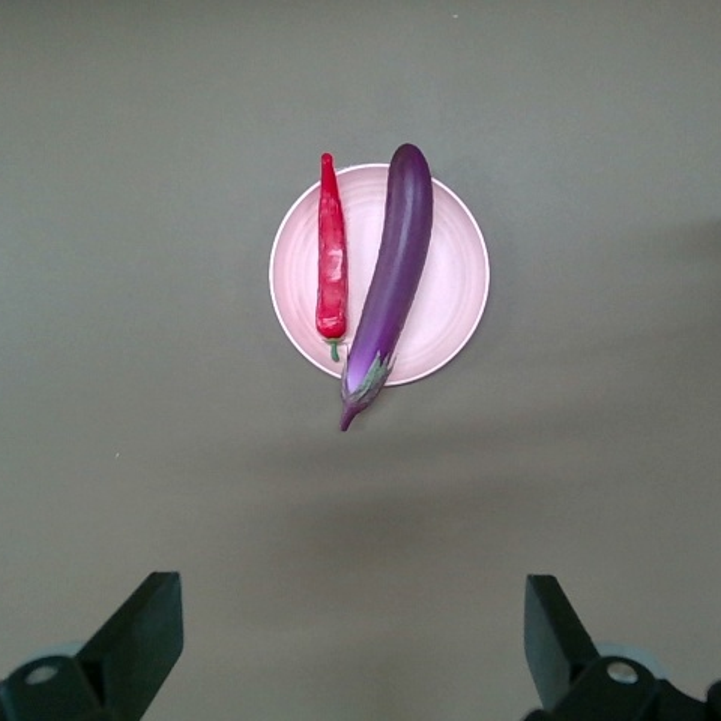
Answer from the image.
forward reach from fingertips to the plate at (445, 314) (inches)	15.0
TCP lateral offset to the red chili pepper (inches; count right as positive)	-1.7
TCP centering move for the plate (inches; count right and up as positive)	[2.3, 3.0]
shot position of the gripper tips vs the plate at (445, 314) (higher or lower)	lower
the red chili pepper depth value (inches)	20.2
